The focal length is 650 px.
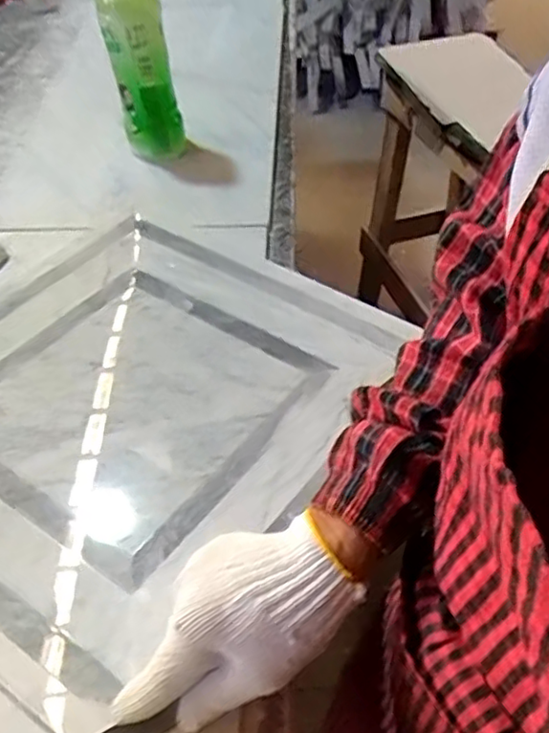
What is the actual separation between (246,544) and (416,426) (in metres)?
0.11

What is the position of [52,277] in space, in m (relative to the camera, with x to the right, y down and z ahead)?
(-0.205, -0.080, 0.634)

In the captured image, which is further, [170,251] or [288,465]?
[170,251]

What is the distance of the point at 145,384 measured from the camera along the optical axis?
52.8 cm

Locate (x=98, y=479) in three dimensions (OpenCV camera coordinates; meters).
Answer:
(-0.124, 0.081, 0.467)

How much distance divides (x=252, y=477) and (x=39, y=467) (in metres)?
0.16

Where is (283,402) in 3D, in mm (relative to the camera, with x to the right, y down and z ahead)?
(7, 29, 510)

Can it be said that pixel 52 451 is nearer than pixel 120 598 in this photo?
No

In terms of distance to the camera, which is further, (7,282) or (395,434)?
(7,282)

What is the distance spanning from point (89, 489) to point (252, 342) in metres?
0.18

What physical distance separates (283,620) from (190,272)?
39.0 centimetres

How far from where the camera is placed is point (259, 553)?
33.8cm

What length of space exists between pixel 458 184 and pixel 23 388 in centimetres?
130.9

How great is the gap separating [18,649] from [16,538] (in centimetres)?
8.0

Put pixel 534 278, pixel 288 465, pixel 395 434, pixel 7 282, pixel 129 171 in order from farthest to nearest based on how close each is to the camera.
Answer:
1. pixel 129 171
2. pixel 7 282
3. pixel 288 465
4. pixel 395 434
5. pixel 534 278

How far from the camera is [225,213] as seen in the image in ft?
2.37

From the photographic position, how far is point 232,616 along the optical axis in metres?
0.31

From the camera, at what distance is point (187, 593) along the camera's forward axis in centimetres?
32.5

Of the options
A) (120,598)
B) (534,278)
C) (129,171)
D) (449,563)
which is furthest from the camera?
(129,171)

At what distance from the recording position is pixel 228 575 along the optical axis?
1.073ft

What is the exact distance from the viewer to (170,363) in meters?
0.54

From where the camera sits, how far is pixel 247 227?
2.422 ft

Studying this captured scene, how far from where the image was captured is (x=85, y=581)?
0.41m
